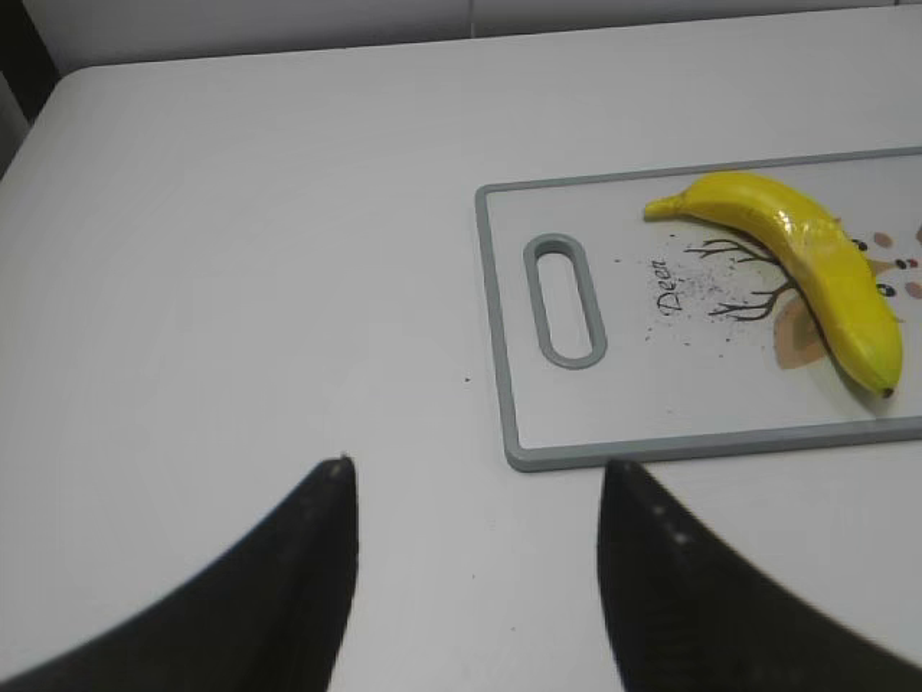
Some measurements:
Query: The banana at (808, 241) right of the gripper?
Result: yes
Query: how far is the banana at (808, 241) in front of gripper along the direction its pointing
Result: ~31.2 centimeters
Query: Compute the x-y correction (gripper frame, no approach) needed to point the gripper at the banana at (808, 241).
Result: right by 19.9 centimeters, down by 2.9 centimeters
